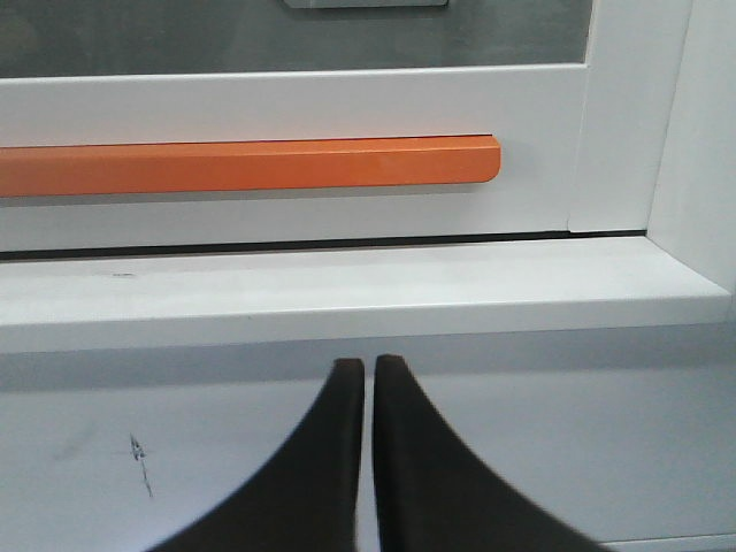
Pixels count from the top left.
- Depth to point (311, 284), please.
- 13.1 in.
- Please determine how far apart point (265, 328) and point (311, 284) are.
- 1.4 in.
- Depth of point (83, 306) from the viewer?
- 12.3 in.
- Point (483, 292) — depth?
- 12.9 in.
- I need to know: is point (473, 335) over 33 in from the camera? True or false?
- False.
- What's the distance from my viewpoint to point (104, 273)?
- 13.2 in.
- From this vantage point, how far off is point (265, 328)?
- 12.6 in.
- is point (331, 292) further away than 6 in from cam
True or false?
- True.
